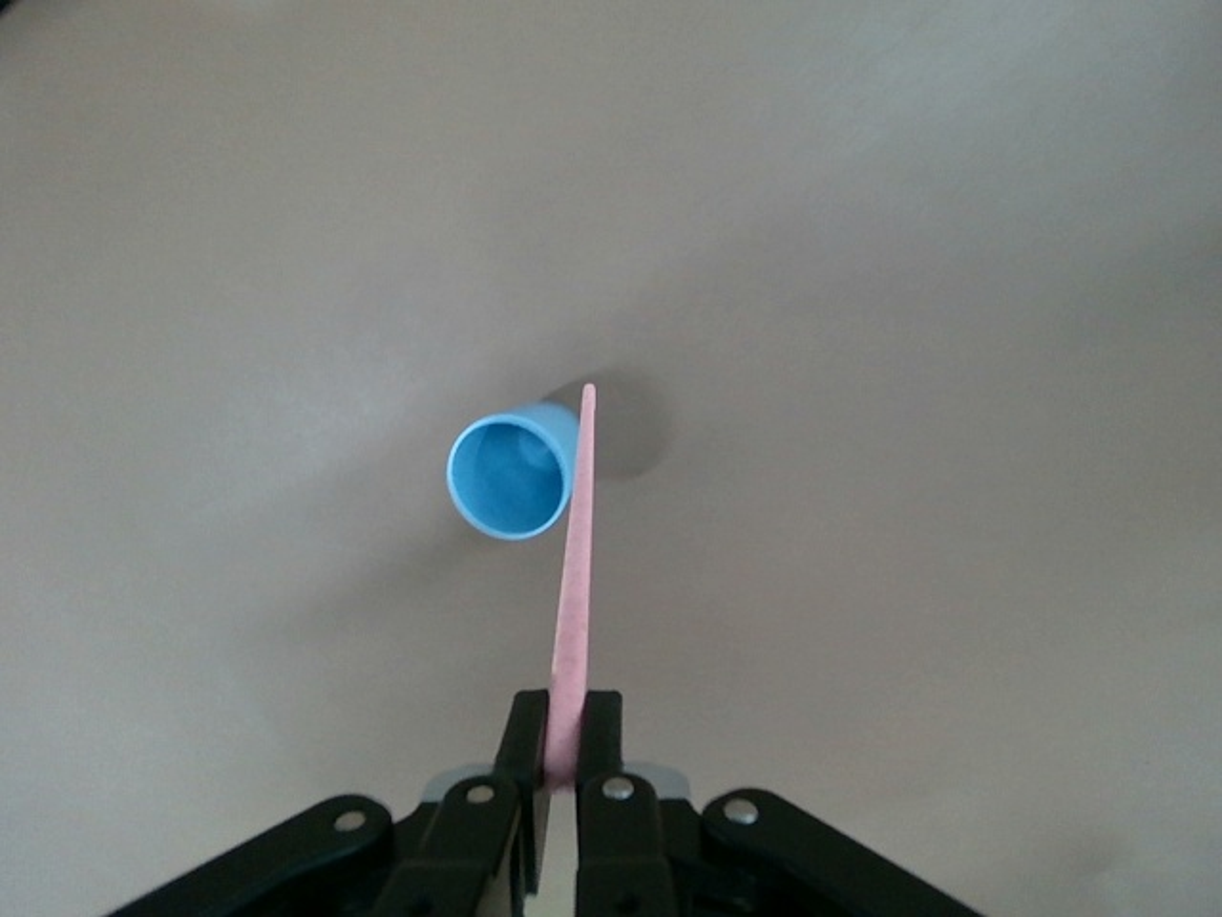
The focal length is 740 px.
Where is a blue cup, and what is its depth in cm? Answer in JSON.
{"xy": [510, 467], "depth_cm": 54.8}
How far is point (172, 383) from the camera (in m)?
0.604
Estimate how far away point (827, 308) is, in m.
0.495
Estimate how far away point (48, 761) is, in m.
0.760
